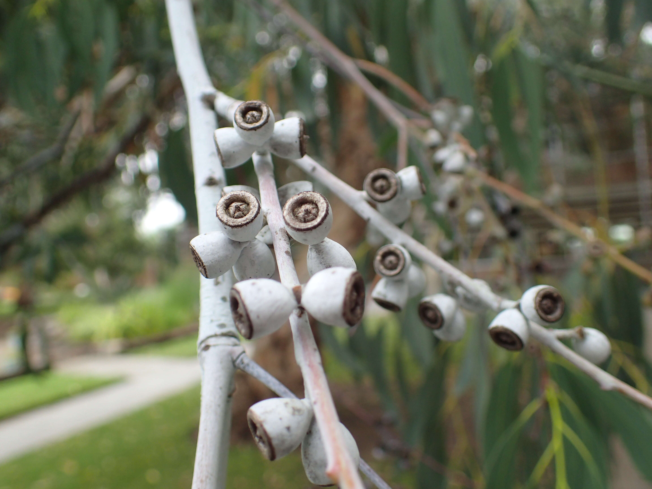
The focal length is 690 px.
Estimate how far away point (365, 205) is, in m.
0.153
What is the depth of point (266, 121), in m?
0.134
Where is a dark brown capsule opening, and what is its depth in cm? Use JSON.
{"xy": [240, 315], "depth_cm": 11.3}
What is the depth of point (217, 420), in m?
0.121
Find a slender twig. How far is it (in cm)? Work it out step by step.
Position in the image: (400, 234)
Opposite edges: (294, 160), (505, 308)
Span in the image = sqrt((505 - 294)^2 + (308 - 160)^2) = 258 px
True span: about 5.6 cm
Distance = focal length * true span / span in the image = 690 * 5.6 / 258 = 15.0 cm
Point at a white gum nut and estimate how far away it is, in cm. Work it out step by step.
Position in the image: (260, 306)
Opposite edges: (231, 315), (294, 296)
Span in the image = sqrt((294 - 231)^2 + (315 - 296)^2) = 66 px
True span: about 1.0 cm
Distance = focal length * true span / span in the image = 690 * 1.0 / 66 = 10.5 cm
